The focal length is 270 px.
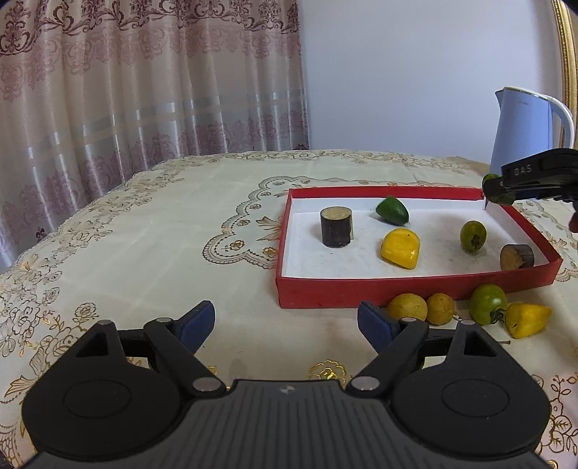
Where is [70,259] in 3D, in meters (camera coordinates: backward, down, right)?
(-0.302, 0.028, -0.318)

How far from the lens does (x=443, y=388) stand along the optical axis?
5.2 cm

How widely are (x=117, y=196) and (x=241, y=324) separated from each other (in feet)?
1.64

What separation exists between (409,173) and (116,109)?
2.764 ft

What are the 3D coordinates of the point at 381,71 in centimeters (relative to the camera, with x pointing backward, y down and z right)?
(-103.8, -79.5, 44.3)

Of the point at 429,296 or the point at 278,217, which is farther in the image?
the point at 278,217

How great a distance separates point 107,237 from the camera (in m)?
0.35

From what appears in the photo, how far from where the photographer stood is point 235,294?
23.8cm

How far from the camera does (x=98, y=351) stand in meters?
0.07

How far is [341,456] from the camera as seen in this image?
3.8 cm

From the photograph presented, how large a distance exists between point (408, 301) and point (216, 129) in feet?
3.28

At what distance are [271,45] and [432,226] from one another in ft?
3.86

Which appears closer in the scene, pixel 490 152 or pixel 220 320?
pixel 220 320

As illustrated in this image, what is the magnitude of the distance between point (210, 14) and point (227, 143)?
0.55 metres

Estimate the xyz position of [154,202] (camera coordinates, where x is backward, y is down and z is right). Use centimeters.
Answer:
(-45.5, -7.0, -24.4)

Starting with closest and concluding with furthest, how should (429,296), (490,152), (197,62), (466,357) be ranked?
(466,357), (429,296), (197,62), (490,152)

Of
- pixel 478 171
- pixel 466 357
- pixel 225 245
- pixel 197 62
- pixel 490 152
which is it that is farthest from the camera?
pixel 490 152

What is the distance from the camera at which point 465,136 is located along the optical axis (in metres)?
1.01

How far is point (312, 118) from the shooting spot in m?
1.32

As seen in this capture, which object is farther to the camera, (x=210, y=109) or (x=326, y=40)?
(x=326, y=40)

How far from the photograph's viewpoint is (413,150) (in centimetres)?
116.5

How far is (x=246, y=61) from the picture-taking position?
0.97 m

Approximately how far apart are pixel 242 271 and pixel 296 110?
4.127 ft
